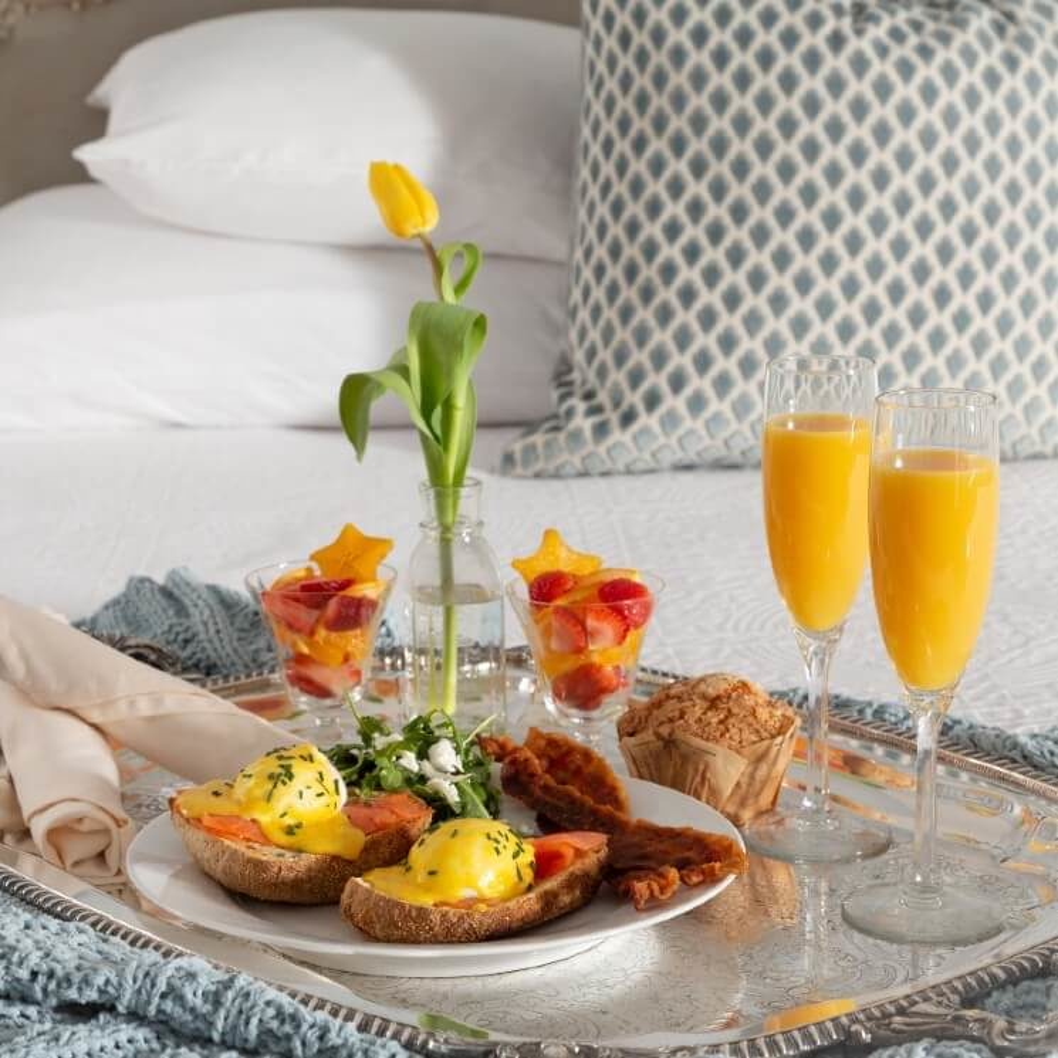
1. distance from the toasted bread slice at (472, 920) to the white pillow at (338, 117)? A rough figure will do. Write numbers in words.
One hundred thirty-four centimetres
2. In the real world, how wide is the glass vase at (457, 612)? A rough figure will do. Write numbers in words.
Four centimetres
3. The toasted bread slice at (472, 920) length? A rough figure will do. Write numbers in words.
Ten centimetres
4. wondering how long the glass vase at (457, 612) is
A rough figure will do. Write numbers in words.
Twelve centimetres
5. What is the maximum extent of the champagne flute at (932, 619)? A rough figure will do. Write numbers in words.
Twenty-three centimetres
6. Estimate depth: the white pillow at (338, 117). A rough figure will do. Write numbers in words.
Two hundred thirty-eight centimetres
